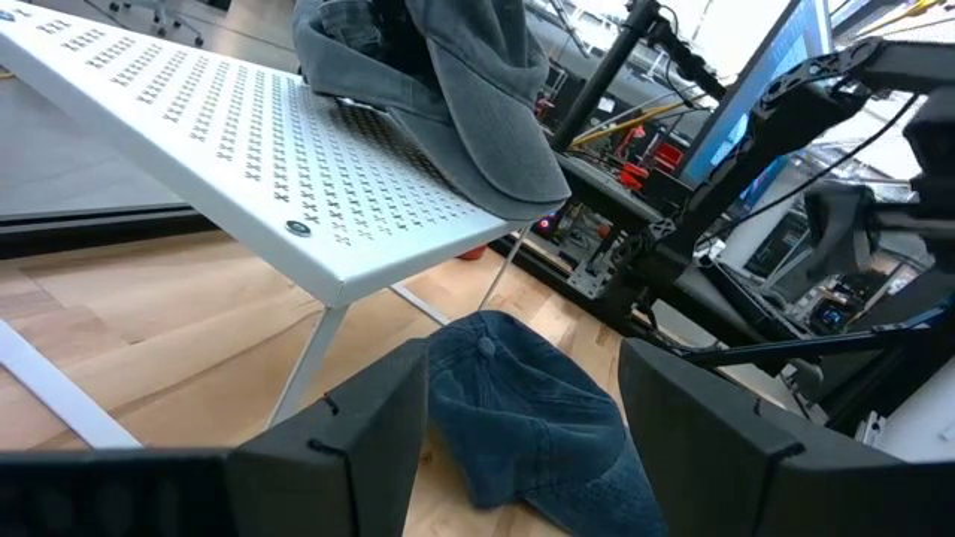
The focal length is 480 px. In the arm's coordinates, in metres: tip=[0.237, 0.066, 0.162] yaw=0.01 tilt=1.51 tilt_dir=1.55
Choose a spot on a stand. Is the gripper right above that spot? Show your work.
Stand: at (270, 149)
Spot straight below the gripper: below the image
Offset right in the image ≈ -0.110 m
Offset up in the image ≈ 0.140 m
Image right, in the arm's axes = (cos(yaw), sin(yaw)) = (cos(0.01), sin(0.01)) = (1.000, 0.010)
Image up, in the arm's axes = (-sin(yaw), cos(yaw)) = (-0.010, 1.000)
Move = offset right * image right + offset up * image up = -0.110 * (1.000, 0.010) + 0.140 * (-0.010, 1.000) = (-0.111, 0.139) m
Target = tip + move = (0.237, 0.066) + (-0.111, 0.139) = (0.126, 0.205) m
Distance to move = sqrt((-0.111)^2 + 0.139^2) = 0.178 m
Lined up (within 0.02 m)? 0.178 >= 0.02, so no
